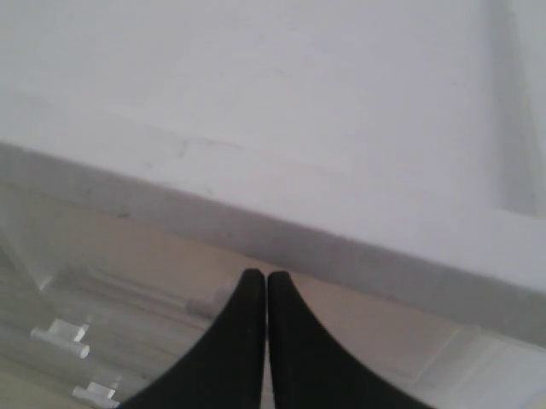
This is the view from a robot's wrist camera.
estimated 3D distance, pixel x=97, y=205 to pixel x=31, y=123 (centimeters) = 2.4
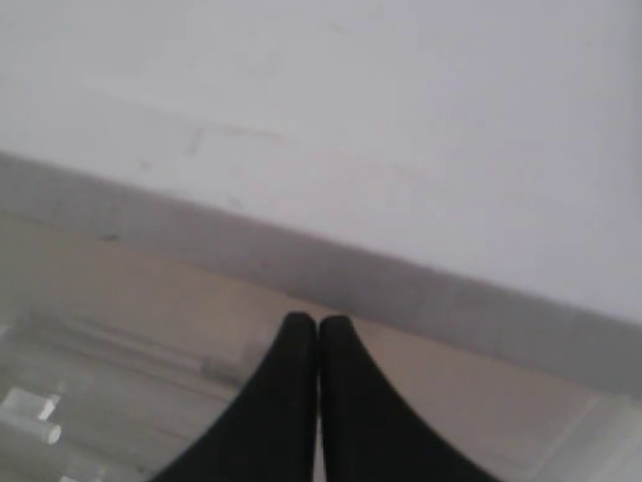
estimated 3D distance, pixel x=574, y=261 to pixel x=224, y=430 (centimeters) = 5.1
